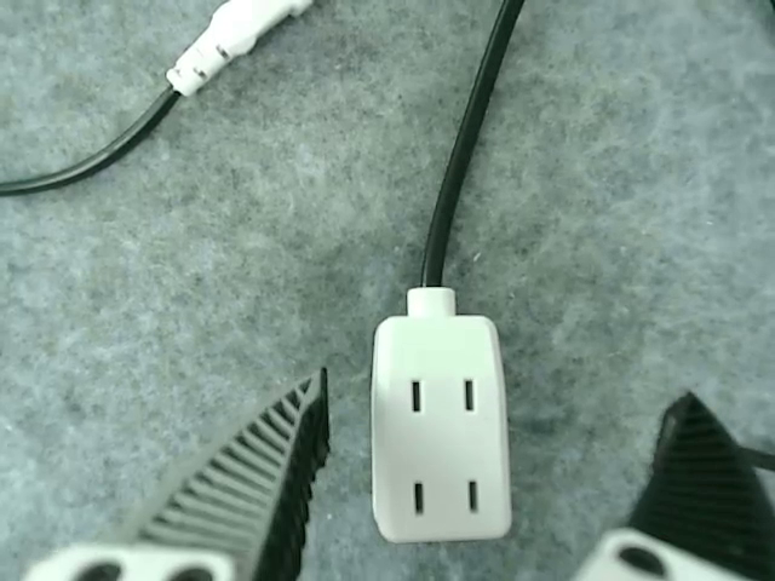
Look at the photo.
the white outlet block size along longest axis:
5.0cm
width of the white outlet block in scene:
2.7cm
